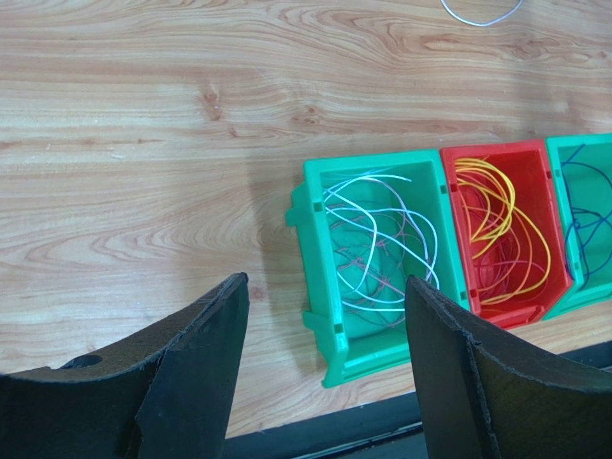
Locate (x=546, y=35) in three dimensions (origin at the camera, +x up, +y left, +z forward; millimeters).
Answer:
(243, -301, 500)

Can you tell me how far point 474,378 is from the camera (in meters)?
0.076

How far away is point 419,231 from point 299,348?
0.149 m

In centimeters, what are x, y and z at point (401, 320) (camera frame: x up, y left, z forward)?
(-8.6, -9.1, 38.6)

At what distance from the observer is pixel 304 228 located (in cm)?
35.2

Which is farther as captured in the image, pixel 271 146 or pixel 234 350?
pixel 271 146

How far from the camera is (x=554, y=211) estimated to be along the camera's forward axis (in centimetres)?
37.0

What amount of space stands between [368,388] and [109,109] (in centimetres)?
33.1

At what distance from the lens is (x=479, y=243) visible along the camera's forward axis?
1.281ft

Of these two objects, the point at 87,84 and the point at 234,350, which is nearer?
the point at 234,350

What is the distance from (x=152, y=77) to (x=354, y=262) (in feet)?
0.780

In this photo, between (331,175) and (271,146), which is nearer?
(331,175)

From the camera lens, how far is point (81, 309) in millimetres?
321

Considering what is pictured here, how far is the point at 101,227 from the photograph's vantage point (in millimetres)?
331

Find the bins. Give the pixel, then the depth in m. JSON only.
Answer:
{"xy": [372, 346], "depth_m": 0.360}

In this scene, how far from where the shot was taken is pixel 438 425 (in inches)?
3.93

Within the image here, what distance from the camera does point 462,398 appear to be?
3.25 inches

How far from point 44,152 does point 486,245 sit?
0.372 m
